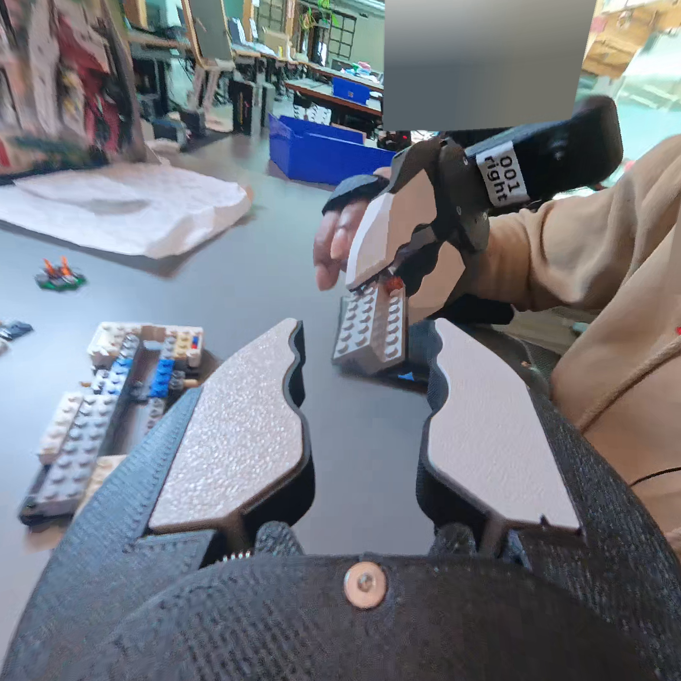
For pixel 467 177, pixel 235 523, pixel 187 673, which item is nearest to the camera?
pixel 187 673

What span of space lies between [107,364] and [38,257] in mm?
176

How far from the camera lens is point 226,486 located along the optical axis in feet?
0.23

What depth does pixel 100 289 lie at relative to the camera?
0.32 meters

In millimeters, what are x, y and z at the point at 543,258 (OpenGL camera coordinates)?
(227, 91, -373)

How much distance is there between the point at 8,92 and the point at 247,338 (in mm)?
415

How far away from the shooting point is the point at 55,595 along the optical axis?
0.180 feet

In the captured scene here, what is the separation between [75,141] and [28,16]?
12.3cm

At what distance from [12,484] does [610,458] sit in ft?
1.13

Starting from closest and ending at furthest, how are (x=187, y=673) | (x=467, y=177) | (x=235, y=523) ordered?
1. (x=187, y=673)
2. (x=235, y=523)
3. (x=467, y=177)

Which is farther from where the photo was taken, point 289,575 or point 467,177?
point 467,177

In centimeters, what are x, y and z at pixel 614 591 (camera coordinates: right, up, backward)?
(4.2, -3.8, -4.9)

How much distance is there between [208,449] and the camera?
0.08m

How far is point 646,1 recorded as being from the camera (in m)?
4.20

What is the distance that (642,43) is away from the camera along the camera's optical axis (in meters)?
4.57

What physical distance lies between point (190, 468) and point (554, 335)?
2380mm

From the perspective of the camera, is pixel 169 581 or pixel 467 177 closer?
pixel 169 581

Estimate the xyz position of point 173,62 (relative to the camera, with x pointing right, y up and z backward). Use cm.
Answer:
(-176.2, 298.9, -396.4)

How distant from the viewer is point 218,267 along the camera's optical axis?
1.279 feet

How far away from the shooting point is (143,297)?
324 millimetres

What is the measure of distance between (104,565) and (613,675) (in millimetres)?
72

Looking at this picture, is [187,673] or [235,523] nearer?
[187,673]

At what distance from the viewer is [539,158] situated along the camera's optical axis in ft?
0.67
